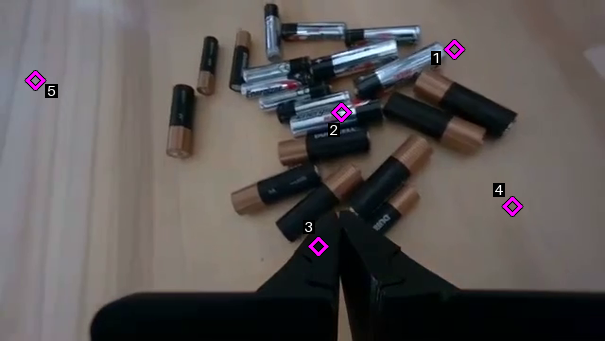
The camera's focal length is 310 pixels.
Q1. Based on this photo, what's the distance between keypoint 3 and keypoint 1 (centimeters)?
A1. 15.2

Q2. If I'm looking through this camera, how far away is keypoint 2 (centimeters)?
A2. 16.6

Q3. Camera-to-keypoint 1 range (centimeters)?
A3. 17.0

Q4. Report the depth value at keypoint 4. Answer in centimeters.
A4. 13.8

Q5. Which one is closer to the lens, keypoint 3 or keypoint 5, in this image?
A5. keypoint 3

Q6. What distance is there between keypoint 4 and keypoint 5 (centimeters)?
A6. 37.2

